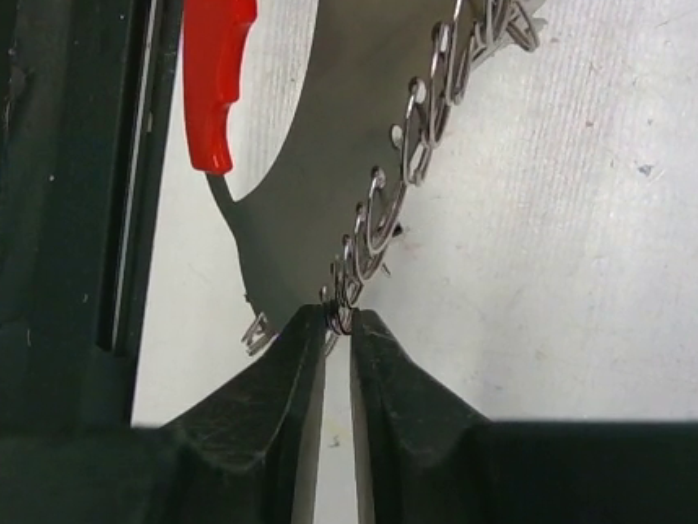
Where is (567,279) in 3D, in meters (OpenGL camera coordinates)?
(0.098, -0.008, -0.287)

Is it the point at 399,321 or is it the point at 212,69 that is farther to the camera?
the point at 399,321

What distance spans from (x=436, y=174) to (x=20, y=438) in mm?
269

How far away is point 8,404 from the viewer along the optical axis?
0.344 m

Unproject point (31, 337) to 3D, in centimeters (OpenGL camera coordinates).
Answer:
(-16.7, -4.0, -33.8)

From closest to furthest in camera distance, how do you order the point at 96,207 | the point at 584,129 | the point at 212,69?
1. the point at 212,69
2. the point at 584,129
3. the point at 96,207

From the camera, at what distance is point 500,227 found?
290 millimetres

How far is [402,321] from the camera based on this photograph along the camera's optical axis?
0.991ft

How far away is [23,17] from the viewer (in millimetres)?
318

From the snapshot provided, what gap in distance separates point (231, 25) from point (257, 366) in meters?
0.086

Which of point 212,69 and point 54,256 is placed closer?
point 212,69

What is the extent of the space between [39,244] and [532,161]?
0.249 meters

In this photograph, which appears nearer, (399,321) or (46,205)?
(399,321)

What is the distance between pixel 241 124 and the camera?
30.6 cm

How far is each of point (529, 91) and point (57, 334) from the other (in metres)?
0.264

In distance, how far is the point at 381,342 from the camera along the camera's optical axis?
0.120 meters

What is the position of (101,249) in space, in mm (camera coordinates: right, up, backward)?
(-126, 6, -326)

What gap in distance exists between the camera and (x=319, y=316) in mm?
138

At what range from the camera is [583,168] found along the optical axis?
280 mm

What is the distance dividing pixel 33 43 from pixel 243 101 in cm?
11.5

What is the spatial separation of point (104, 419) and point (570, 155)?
0.267 meters

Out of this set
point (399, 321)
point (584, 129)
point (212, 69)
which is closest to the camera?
point (212, 69)

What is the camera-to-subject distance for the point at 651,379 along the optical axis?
28.5cm
